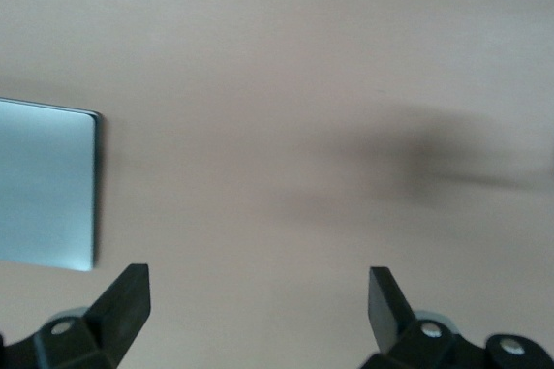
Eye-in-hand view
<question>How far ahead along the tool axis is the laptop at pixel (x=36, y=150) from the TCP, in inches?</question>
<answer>11.4 in.</answer>
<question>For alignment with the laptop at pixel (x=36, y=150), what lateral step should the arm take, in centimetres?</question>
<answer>Left by 28.9 cm.</answer>
